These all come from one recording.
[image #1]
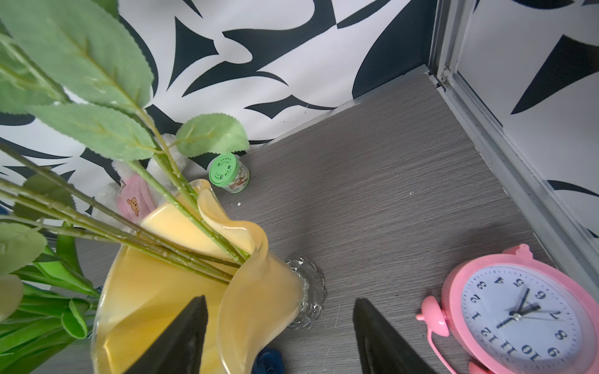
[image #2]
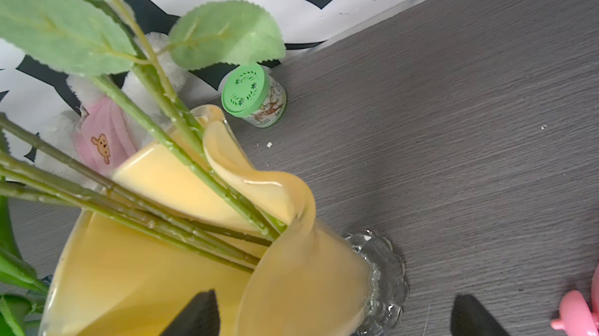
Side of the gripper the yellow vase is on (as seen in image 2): left
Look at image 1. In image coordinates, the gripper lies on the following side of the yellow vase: right.
